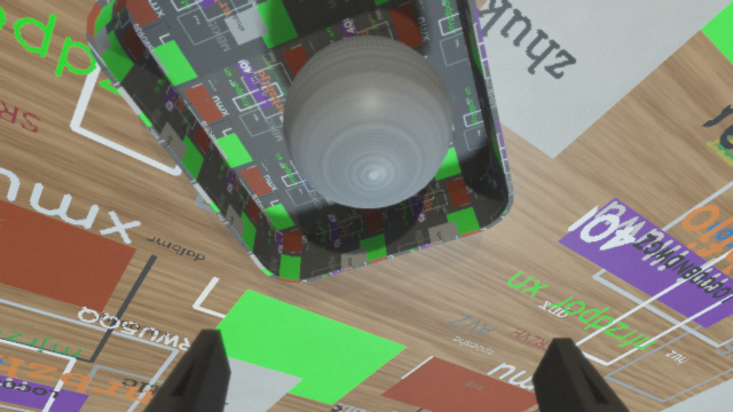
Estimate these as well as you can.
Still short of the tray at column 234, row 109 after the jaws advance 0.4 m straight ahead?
no
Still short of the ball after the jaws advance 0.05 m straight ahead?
yes
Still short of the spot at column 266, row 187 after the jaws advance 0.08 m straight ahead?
yes
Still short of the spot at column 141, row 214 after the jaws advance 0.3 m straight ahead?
no
